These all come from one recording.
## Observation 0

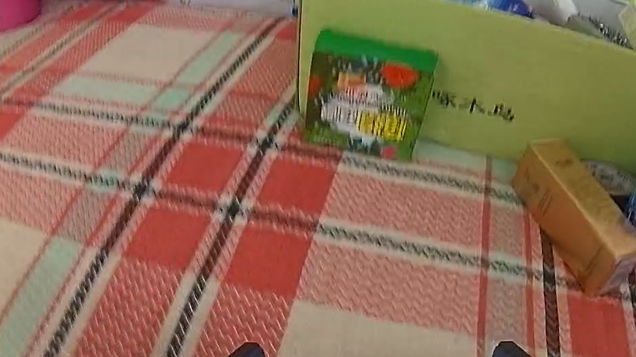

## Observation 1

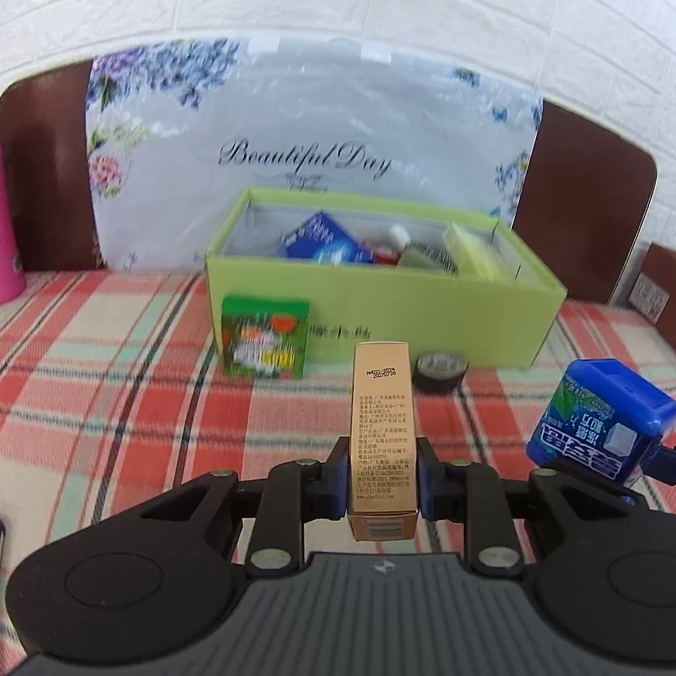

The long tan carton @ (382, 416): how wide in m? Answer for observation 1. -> The long tan carton @ (382, 416) is approximately 0.022 meters in width.
